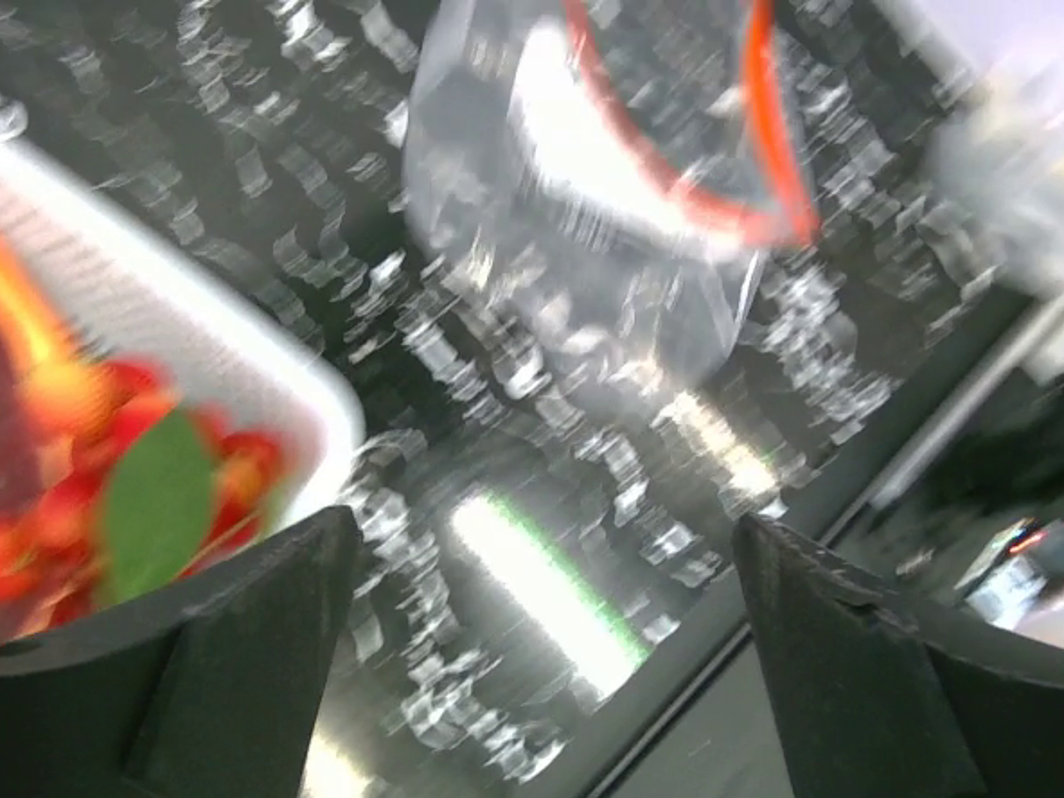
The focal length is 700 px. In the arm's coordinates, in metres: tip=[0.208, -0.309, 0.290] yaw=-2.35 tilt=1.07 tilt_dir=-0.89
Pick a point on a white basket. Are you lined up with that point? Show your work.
White basket: pixel (123, 286)
Going straight down, the gripper lands at: (454, 556)
Error right in the image ≈ -0.169 m
Error up in the image ≈ 0.124 m
Image right, in the arm's axes = (cos(yaw), sin(yaw)) = (cos(-2.35), sin(-2.35)) = (-0.703, -0.711)
Image up, in the arm's axes = (-sin(yaw), cos(yaw)) = (0.711, -0.703)
Move = error right × image right + error up × image up = -0.169 × (-0.703, -0.711) + 0.124 × (0.711, -0.703) = (0.207, 0.033) m
Target = tip + move = (0.208, -0.309) + (0.207, 0.033) = (0.415, -0.276) m
Length of the move = √(0.207² + 0.033²) = 0.210 m
Lined up (within 0.02 m)? 0.210 ≥ 0.02, so no
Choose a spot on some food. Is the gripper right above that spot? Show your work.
Food: pixel (123, 486)
Going straight down, the gripper lands at: (454, 556)
Error right in the image ≈ -0.136 m
Error up in the image ≈ 0.021 m
Image right, in the arm's axes = (cos(yaw), sin(yaw)) = (cos(-2.35), sin(-2.35)) = (-0.703, -0.711)
Image up, in the arm's axes = (-sin(yaw), cos(yaw)) = (0.711, -0.703)
Move = error right × image right + error up × image up = -0.136 × (-0.703, -0.711) + 0.021 × (0.711, -0.703) = (0.111, 0.082) m
Target = tip + move = (0.208, -0.309) + (0.111, 0.082) = (0.319, -0.227) m
Length of the move = √(0.111² + 0.082²) = 0.138 m
Lined up (within 0.02 m)? 0.138 ≥ 0.02, so no
